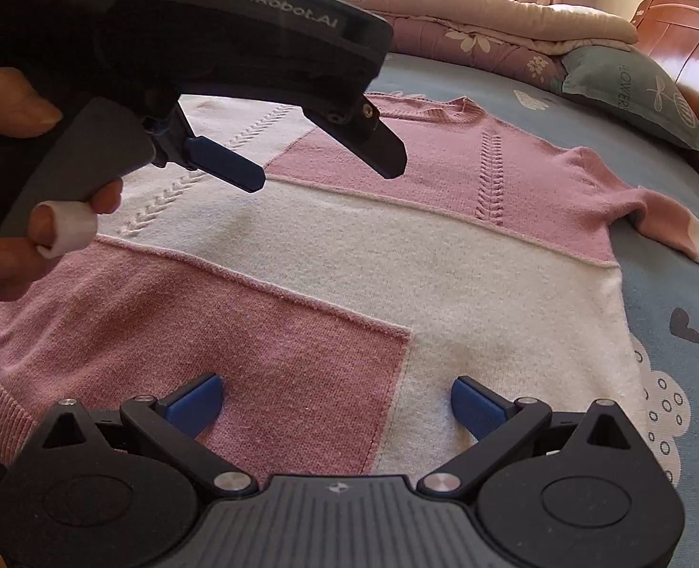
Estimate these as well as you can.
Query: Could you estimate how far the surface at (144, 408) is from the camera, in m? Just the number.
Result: 0.074
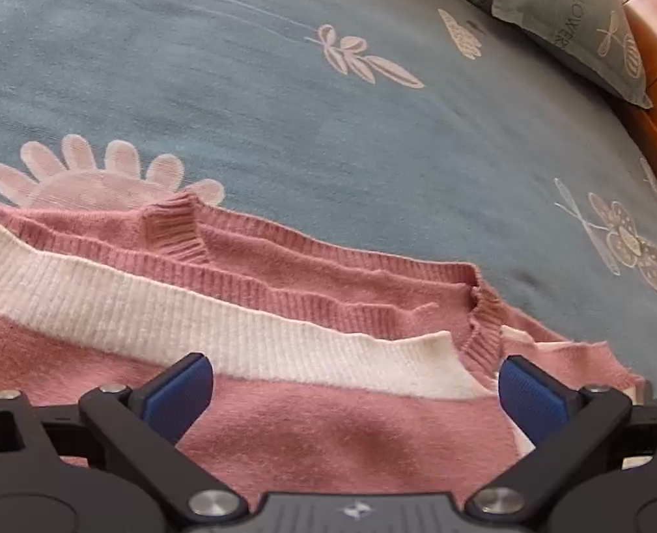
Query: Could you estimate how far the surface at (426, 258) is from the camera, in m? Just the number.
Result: 0.307
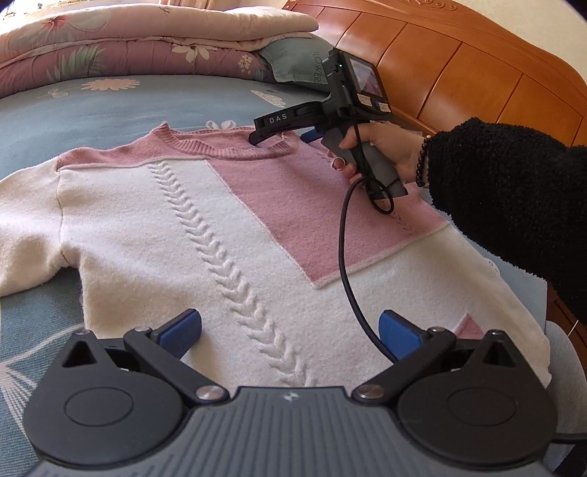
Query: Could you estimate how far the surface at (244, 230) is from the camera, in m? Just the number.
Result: 0.219
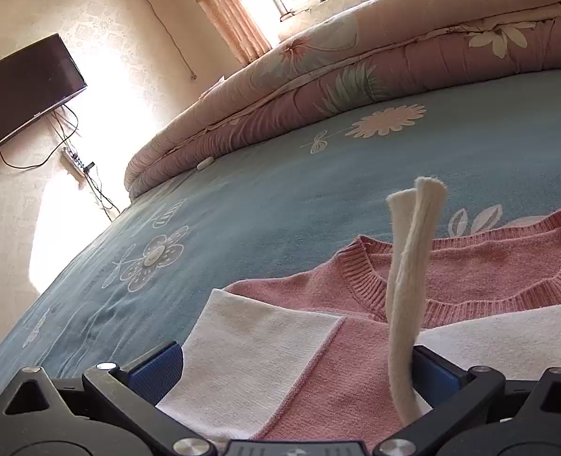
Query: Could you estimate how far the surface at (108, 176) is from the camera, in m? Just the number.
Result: 1.785
